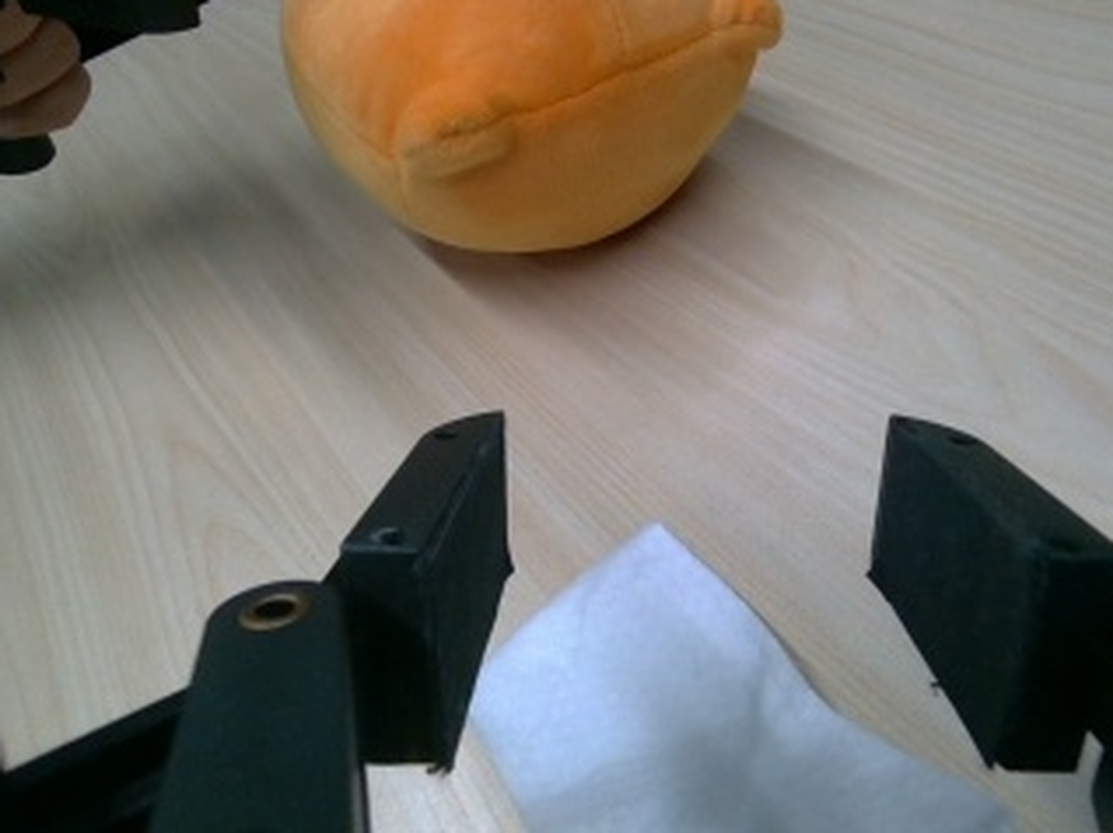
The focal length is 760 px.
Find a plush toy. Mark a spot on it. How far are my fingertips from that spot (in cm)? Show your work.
Where the fingertips would meet: at (678, 457), depth ≈ 11.2 cm
Plush toy: at (519, 110), depth ≈ 18.2 cm
Forward = object depth - fingertip depth = 18.2 - 11.2 = 7.0 cm
Right of the fingertips ≈ -3.3 cm
Down from the fingertips ≈ -7.9 cm
Distance = sqrt(forward^2 + right^2 + down^2) = sqrt(7.0^2 + (-3.3)^2 + (-7.9)^2) = 11.1 cm
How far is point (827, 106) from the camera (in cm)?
26.8
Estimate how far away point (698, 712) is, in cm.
13.9
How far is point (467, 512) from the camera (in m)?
0.08
